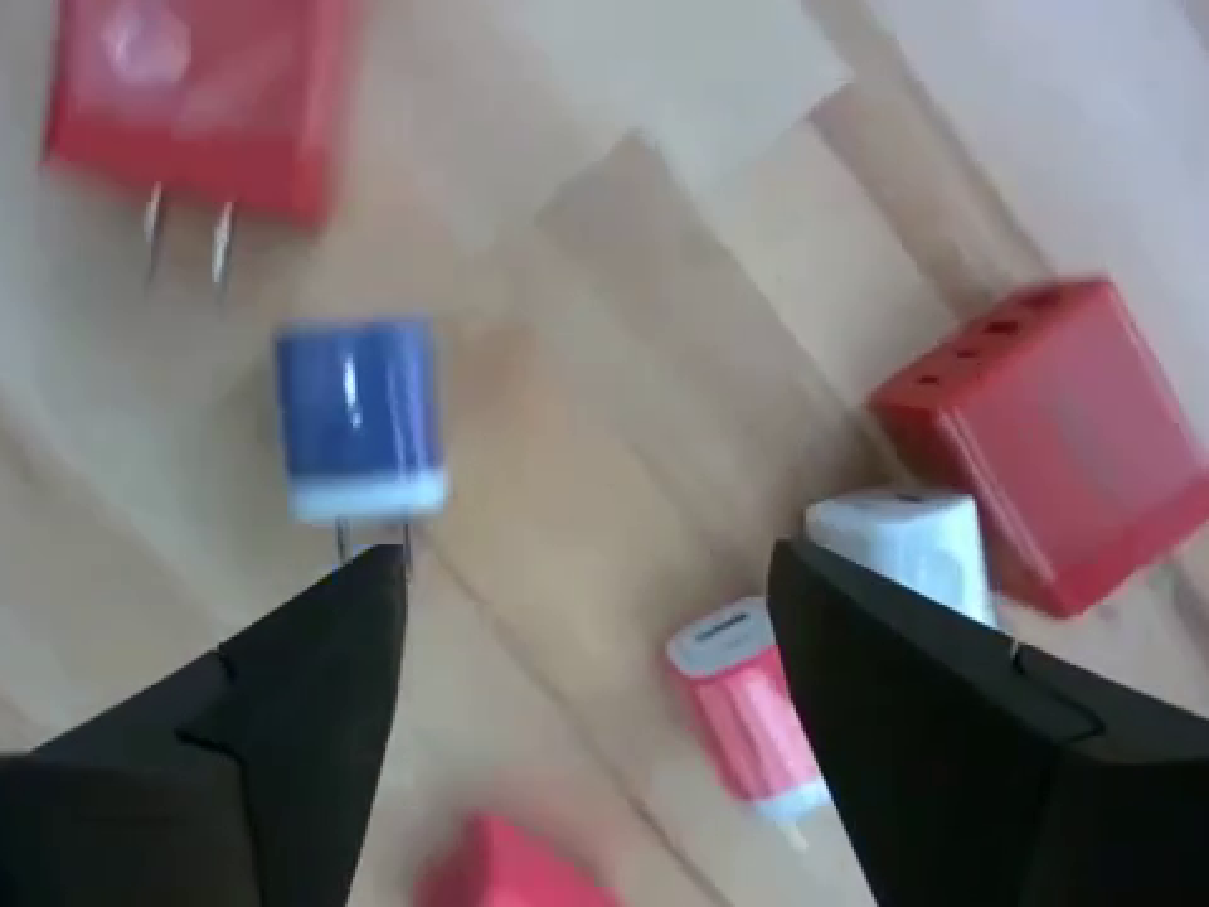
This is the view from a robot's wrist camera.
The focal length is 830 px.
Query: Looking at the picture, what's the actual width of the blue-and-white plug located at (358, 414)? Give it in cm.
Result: Approx. 2.8 centimetres.
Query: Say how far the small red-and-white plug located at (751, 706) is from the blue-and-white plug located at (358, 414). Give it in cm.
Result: Approx. 9.4 centimetres.
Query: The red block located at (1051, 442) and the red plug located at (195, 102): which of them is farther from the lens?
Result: The red block.
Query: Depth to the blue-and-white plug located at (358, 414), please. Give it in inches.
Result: Approx. 5.7 inches.
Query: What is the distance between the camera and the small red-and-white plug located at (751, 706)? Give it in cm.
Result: Approx. 16.1 centimetres.
